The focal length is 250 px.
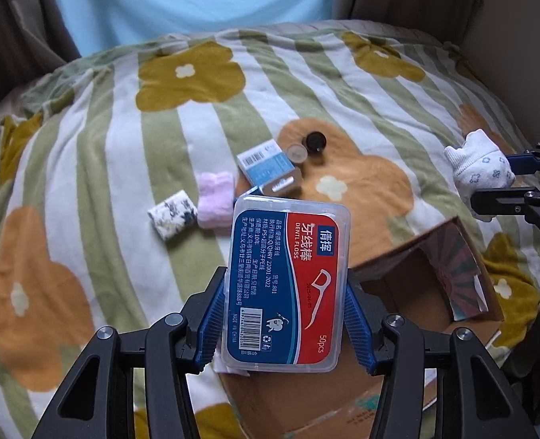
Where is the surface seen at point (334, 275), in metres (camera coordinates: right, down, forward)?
(0.028, 0.025, 0.104)

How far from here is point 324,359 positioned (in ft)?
0.32

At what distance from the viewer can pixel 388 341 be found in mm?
69

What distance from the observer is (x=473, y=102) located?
0.55 m

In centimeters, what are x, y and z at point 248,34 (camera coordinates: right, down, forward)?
(-6.9, -53.2, 56.0)

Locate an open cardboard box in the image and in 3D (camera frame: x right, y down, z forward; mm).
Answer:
[404,286], at (195, 100, 311)

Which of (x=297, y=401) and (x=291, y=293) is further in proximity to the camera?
(x=297, y=401)

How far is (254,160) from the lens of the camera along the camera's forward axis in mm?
374

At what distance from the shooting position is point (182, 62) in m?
0.49

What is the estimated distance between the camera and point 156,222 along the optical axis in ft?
1.05

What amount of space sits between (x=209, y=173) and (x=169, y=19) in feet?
2.23

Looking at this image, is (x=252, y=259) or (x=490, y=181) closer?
(x=252, y=259)

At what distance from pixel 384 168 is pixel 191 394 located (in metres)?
0.47

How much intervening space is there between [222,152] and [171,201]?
0.394 feet

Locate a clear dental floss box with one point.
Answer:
(287, 286)

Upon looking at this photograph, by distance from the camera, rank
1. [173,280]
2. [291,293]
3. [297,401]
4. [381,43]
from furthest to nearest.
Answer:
1. [381,43]
2. [173,280]
3. [297,401]
4. [291,293]

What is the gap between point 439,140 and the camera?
0.45 meters

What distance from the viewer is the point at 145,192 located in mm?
348

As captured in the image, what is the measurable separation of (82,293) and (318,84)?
0.63 meters
